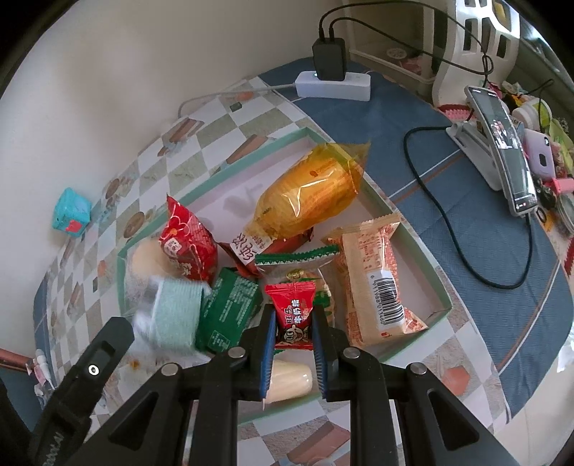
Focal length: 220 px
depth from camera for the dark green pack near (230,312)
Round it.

About 17cm.

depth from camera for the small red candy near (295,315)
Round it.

About 11cm.

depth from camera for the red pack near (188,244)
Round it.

About 16cm.

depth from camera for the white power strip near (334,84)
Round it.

About 25cm.

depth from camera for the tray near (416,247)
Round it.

About 15cm.

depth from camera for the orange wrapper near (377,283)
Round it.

About 13cm.

